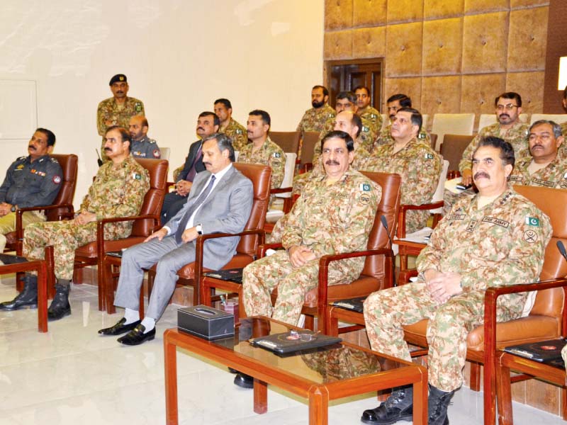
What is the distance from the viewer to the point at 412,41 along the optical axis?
9.78 meters

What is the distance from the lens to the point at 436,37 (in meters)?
9.45

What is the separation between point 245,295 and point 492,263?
1330 millimetres

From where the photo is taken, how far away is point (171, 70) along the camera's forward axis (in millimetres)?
9883

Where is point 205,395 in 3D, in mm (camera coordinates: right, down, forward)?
(-367, 867, 3537)

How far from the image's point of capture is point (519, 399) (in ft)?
11.2

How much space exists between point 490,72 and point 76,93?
4998 millimetres

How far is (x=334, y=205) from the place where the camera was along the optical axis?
388 cm

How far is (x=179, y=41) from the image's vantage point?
9906 mm

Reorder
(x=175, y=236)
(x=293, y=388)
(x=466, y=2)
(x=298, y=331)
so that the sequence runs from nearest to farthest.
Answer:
(x=293, y=388)
(x=298, y=331)
(x=175, y=236)
(x=466, y=2)

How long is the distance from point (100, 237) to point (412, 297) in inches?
99.5

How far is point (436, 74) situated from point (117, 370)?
6805mm

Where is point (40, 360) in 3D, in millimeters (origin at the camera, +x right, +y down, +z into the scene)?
(-1325, 807, 4078)

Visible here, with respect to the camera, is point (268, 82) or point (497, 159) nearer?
point (497, 159)

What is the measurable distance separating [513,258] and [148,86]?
7.44m

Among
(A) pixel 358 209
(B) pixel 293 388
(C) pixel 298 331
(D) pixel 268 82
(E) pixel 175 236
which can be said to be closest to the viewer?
(B) pixel 293 388

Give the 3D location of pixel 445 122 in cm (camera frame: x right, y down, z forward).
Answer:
(171, -95, 789)

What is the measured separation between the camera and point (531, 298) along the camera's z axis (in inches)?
124

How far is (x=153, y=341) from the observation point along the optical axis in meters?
4.44

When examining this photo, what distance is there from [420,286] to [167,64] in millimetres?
7262

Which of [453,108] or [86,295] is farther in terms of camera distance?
[453,108]

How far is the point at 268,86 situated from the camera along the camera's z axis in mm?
10891

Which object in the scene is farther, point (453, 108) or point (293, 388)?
point (453, 108)
